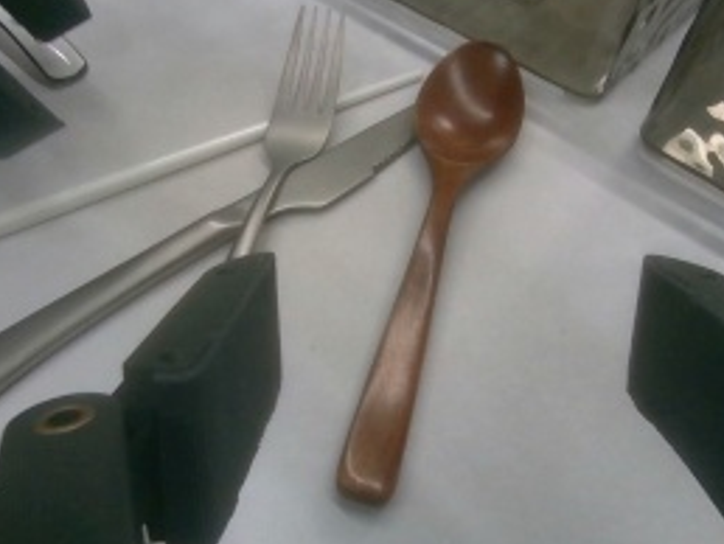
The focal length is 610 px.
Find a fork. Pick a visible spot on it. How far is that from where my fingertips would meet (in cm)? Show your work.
Where the fingertips would meet: pixel (448, 288), depth ≈ 11.2 cm
Fork: pixel (307, 91), depth ≈ 24.6 cm
Forward = object depth - fingertip depth = 24.6 - 11.2 = 13.4 cm
Right of the fingertips ≈ -4.6 cm
Down from the fingertips ≈ -7.2 cm
Straight-line distance = √(forward² + right² + down²) = √(13.4² + (-4.6)² + (-7.2)²) = 15.9 cm
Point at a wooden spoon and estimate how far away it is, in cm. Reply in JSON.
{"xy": [472, 93], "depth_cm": 22.7}
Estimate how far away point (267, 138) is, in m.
0.228
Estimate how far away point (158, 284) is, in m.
0.194
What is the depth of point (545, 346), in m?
0.188
